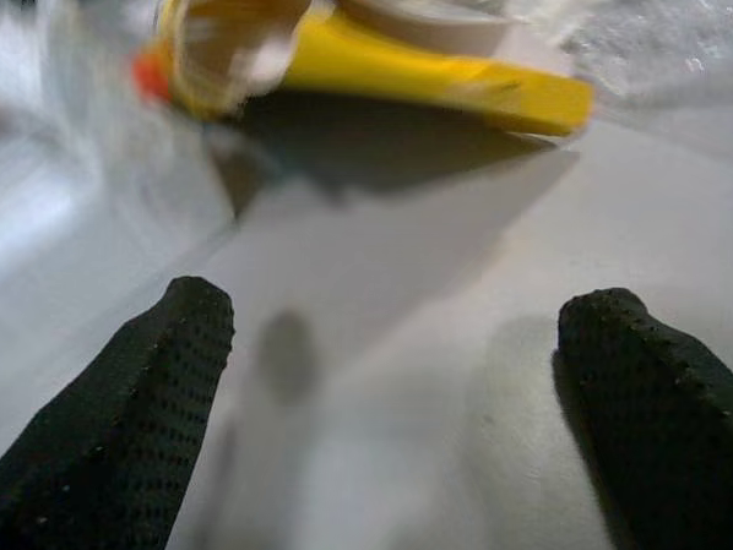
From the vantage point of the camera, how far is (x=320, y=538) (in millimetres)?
88

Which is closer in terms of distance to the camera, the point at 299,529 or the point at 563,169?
the point at 299,529

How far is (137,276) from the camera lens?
0.139m

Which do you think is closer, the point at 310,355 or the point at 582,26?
the point at 310,355

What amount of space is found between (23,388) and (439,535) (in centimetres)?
10.5

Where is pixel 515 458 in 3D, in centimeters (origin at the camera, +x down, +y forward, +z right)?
(3.4, 9.2, 2.8)

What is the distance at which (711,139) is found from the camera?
0.426 ft

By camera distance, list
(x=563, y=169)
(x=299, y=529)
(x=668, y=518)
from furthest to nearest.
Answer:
(x=563, y=169)
(x=299, y=529)
(x=668, y=518)

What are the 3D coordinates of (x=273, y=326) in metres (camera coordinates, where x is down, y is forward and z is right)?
(0.012, 0.120, -0.022)

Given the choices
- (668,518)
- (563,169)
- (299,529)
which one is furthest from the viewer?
(563,169)

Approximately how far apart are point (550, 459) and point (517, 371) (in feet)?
0.060

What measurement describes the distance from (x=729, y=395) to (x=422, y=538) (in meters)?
0.053

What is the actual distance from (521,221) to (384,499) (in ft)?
0.247

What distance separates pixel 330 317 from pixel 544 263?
0.053 metres

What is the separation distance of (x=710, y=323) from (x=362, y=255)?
0.257 feet

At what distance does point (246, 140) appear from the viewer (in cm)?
17.7

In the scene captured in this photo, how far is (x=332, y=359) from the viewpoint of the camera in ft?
0.365

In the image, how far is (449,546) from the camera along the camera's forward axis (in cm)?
8.5

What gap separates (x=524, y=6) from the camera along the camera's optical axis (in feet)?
0.544

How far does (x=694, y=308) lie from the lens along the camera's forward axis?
104 millimetres

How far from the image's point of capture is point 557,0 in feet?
0.534

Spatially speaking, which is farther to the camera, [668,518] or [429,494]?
[429,494]

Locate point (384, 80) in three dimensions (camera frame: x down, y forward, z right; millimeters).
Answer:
(-42, 104, 4)
